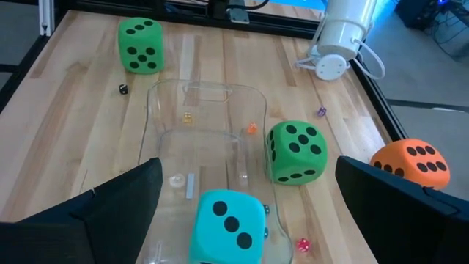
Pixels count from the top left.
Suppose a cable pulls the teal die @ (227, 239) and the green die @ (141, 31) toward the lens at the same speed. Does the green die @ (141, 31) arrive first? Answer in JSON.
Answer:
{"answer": "no"}
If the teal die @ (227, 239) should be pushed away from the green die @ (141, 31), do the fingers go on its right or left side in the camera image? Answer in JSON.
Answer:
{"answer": "left"}
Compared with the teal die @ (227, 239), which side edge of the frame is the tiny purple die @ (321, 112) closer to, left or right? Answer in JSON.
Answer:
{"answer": "right"}
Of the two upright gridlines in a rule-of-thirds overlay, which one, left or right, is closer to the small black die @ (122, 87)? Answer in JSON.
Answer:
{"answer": "left"}
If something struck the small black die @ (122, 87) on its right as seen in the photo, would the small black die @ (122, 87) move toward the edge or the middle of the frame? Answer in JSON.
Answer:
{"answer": "the edge"}
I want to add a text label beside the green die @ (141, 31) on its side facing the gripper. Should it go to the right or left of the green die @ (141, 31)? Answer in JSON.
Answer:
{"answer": "right"}
